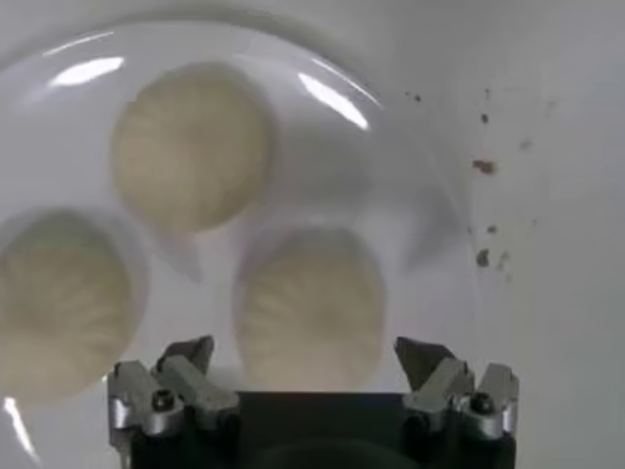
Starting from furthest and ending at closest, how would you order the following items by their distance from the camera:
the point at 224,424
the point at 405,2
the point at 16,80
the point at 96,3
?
the point at 405,2, the point at 96,3, the point at 16,80, the point at 224,424

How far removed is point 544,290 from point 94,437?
10.71 inches

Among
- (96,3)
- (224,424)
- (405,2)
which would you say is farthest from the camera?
(405,2)

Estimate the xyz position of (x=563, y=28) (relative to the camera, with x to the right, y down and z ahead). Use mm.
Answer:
(155, -127, 305)

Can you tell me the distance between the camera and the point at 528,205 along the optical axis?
0.299 meters

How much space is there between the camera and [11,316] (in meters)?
0.237

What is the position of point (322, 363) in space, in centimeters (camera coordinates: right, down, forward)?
(0.5, 7.2, 27.1)

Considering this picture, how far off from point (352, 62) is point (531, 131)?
0.387 ft

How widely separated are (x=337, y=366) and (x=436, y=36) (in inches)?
7.95

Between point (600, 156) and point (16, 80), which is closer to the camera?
point (16, 80)

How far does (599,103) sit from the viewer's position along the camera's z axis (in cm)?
30.9

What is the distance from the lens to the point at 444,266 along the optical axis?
272 millimetres

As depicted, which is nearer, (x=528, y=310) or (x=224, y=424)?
(x=224, y=424)

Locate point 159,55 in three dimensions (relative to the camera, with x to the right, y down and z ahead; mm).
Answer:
(-78, -91, 238)

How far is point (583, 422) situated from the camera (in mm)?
304

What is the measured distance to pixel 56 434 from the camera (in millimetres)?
244

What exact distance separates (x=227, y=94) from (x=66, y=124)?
0.083 metres

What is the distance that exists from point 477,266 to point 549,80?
0.124 meters

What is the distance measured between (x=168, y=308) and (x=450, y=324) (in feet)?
0.513

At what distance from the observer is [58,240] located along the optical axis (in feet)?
0.794

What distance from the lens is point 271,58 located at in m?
0.249

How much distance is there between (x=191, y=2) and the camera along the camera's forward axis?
0.263m

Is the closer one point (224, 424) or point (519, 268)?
point (224, 424)
